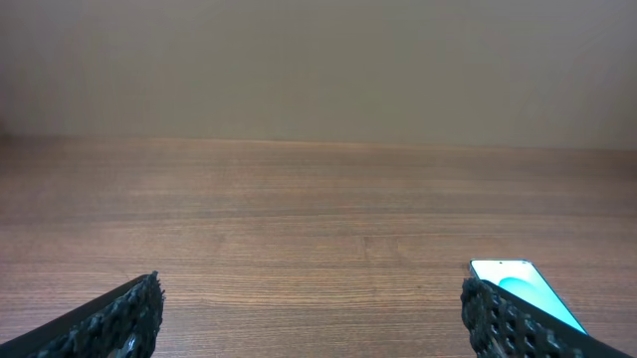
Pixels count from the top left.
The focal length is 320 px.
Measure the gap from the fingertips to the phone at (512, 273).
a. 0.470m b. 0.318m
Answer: b
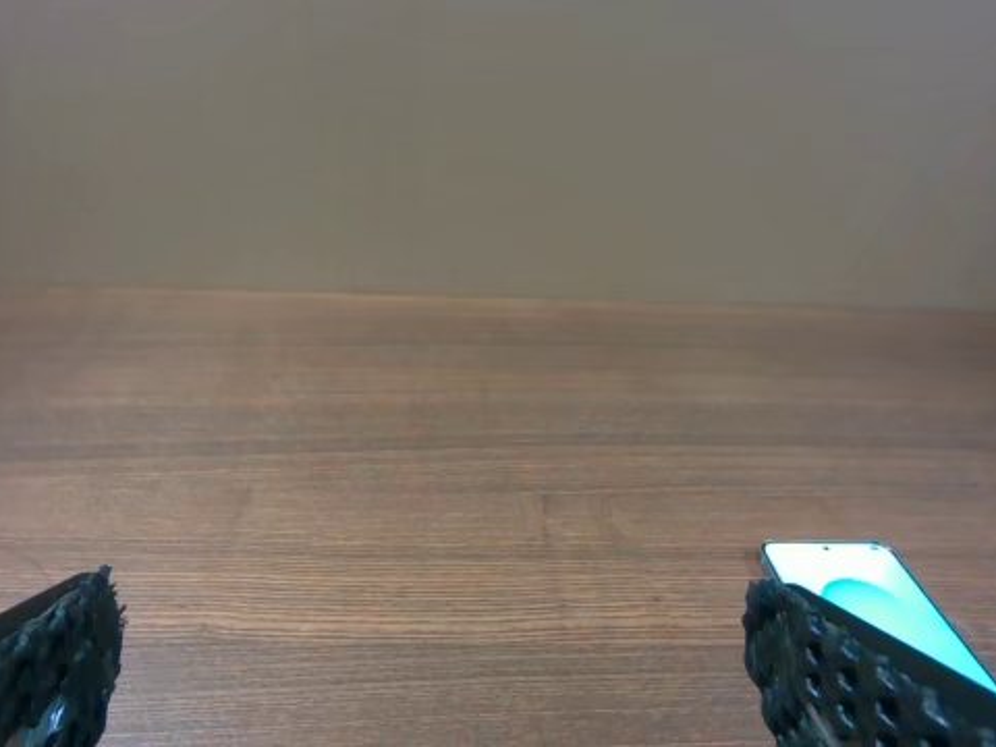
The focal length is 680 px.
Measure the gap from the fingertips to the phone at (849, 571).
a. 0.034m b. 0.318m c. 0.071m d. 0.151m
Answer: b
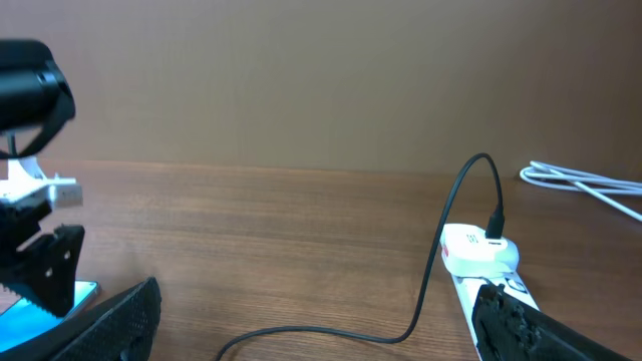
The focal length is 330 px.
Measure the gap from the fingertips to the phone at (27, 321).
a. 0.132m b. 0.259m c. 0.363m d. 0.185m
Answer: c
